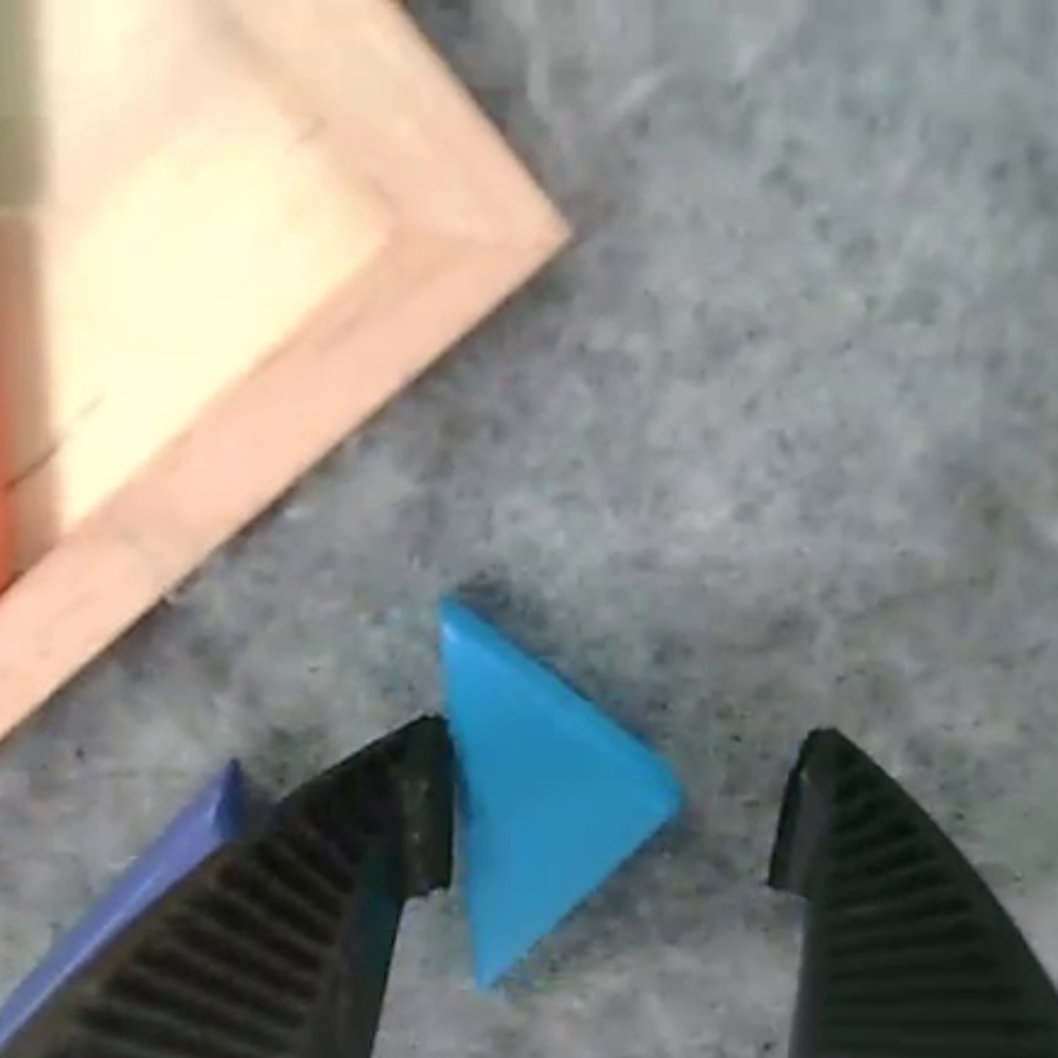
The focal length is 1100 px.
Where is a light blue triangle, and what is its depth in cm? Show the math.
Pixel: (567, 791)
Endpoints: (460, 793), (673, 776)
Size in pixels = sqrt((673 - 460)^2 + (793 - 776)^2) = 214 px
Physical size ≈ 2.3 cm
Distance = focal length * physical size / size in pixels = 1100 * 2.3 / 214 = 11.8 cm
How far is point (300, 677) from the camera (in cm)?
12.1
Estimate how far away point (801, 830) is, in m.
0.110
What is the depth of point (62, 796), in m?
0.125
